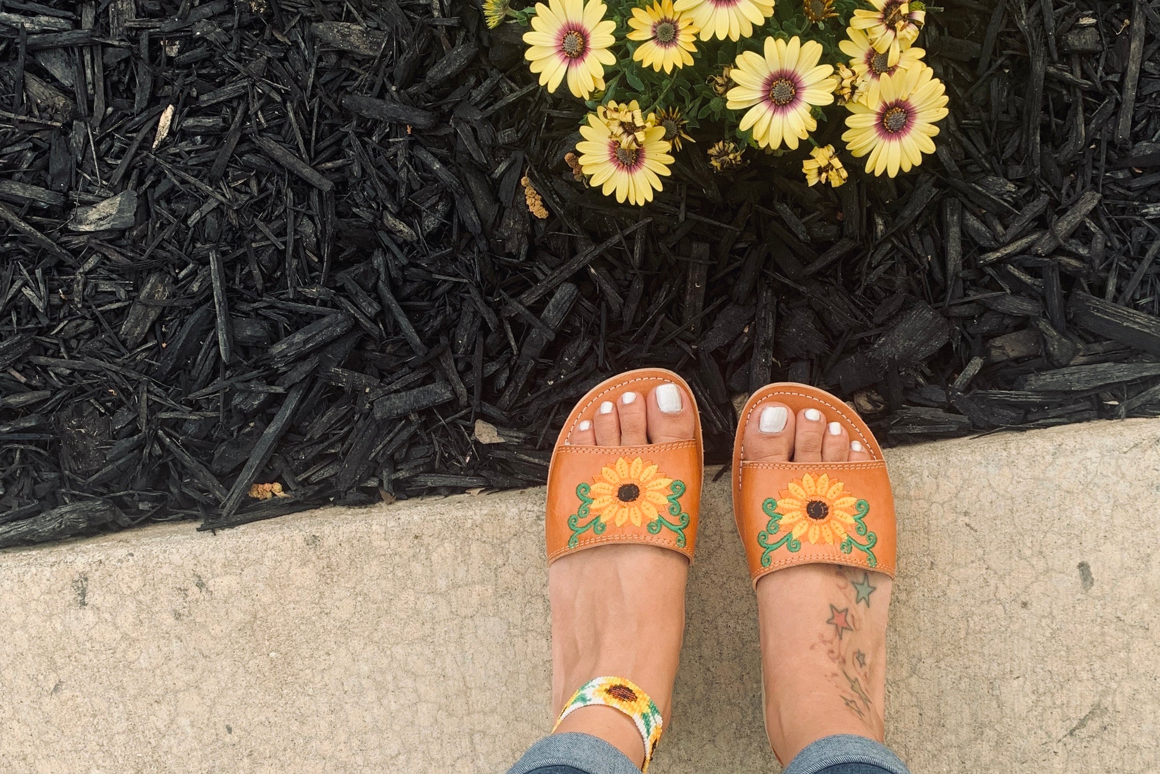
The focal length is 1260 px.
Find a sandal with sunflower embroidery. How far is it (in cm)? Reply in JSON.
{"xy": [624, 516], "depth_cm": 80.1}
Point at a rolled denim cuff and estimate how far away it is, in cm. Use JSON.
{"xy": [832, 759], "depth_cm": 68.2}
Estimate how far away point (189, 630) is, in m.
0.824
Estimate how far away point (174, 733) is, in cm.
83.0
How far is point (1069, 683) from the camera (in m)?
0.817
